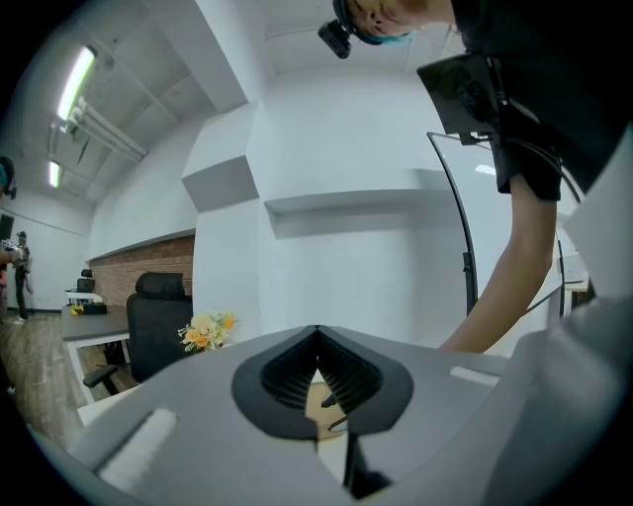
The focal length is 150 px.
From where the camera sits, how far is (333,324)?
2.377ft

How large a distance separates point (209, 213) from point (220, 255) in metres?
0.260

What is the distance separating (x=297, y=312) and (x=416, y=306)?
633 millimetres

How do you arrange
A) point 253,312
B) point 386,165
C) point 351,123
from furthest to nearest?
point 351,123 > point 386,165 > point 253,312

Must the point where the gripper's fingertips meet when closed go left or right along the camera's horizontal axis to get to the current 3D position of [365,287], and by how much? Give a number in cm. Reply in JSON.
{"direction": "right", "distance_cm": 24.3}

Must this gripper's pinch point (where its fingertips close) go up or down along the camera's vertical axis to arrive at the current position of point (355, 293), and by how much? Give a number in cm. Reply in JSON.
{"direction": "down", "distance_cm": 13.9}

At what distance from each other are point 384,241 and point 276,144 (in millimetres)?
826

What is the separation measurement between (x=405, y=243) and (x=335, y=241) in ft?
1.231

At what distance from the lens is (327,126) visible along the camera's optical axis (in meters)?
0.736

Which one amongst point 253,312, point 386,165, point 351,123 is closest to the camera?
point 253,312

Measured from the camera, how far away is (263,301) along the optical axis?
0.614 metres

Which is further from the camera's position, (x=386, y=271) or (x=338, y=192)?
(x=386, y=271)

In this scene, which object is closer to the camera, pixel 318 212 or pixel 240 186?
pixel 240 186

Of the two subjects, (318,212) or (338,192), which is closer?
(338,192)

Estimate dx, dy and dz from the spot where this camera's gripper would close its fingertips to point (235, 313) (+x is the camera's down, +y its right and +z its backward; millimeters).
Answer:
(204, -358, -480)

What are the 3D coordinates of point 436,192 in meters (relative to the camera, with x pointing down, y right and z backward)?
(-0.323, 0.619, -0.617)

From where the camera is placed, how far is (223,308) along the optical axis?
603 millimetres

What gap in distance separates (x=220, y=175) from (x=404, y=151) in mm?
950

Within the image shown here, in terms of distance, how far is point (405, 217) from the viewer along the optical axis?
75.5 cm

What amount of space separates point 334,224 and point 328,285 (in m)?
0.322

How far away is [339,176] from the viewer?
2.189ft

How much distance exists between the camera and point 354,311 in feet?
2.367

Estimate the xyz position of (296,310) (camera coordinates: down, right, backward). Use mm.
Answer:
(292, -103, -757)

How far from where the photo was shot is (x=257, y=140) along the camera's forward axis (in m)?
0.620

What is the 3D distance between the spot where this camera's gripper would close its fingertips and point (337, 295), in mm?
659

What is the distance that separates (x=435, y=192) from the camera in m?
0.620

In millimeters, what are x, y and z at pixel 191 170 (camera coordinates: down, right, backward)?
(-432, -633, -576)
